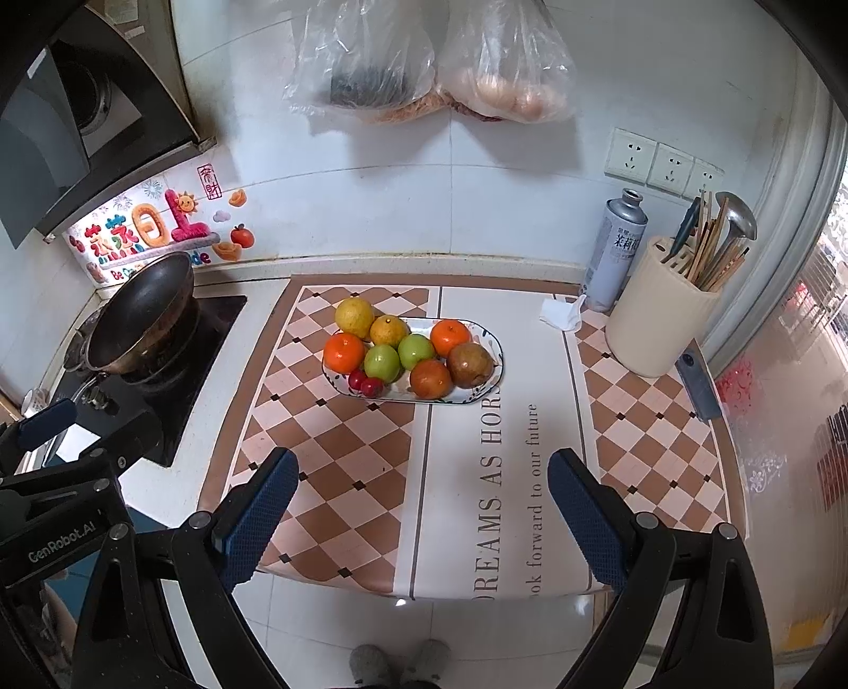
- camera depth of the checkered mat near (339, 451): 42.7 centimetres
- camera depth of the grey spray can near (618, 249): 44.9 centimetres
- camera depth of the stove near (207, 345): 55.4 centimetres
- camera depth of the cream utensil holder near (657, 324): 39.3 centimetres
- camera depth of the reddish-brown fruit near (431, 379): 41.6 centimetres
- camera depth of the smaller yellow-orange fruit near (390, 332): 47.8 centimetres
